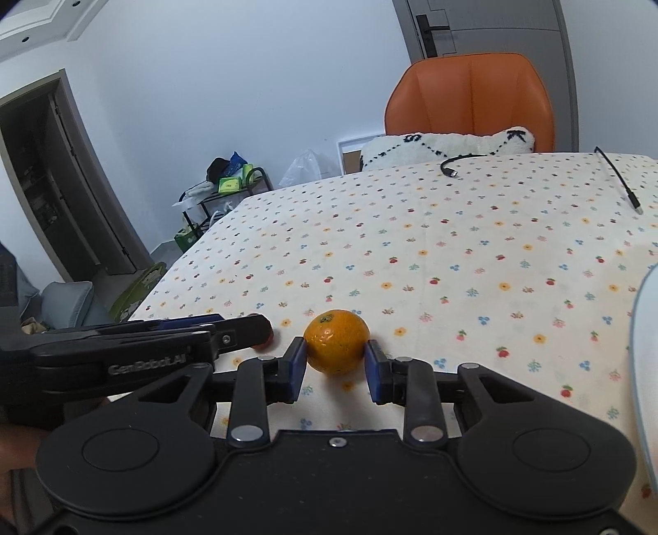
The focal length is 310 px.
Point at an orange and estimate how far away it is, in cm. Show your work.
Location: (337, 342)
Opposite edges: (323, 373), (345, 310)
Apparent size = sqrt((345 - 323)^2 + (373 - 310)^2) = 67 px
Actual size: about 3.3 cm
Distance = focal length * actual size / apparent size = 310 * 3.3 / 67 = 15.3 cm
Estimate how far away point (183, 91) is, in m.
1.568
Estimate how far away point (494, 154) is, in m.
0.616
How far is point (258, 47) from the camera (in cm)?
133.6
